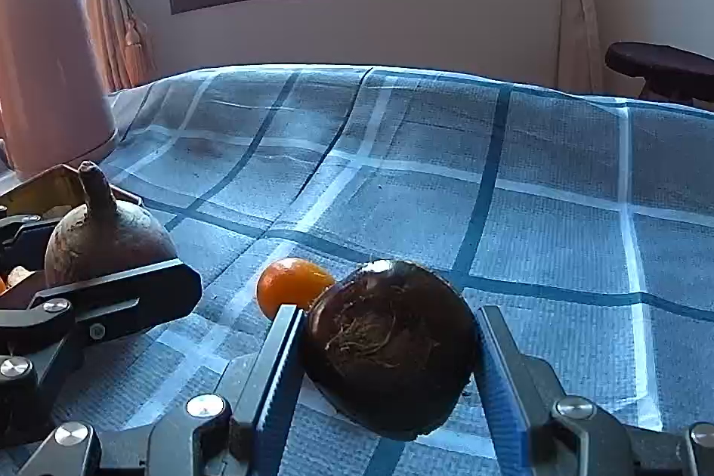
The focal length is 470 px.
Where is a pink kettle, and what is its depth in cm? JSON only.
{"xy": [50, 104], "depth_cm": 38.2}
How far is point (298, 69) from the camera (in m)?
0.455
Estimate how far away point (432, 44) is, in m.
1.693
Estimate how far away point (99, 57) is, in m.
0.911
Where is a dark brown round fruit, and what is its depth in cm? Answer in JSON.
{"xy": [390, 336], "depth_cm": 10.2}
